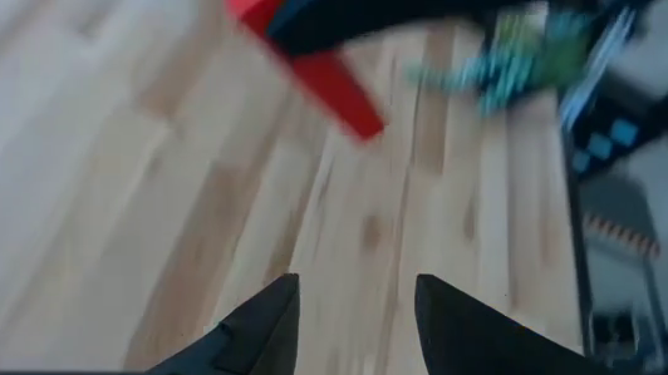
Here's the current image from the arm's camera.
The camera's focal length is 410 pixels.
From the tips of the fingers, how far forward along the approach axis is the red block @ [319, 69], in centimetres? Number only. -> 2.8
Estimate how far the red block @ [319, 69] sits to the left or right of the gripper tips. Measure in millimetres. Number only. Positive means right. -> -12
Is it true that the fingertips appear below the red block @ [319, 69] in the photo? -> yes
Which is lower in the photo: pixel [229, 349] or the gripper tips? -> pixel [229, 349]
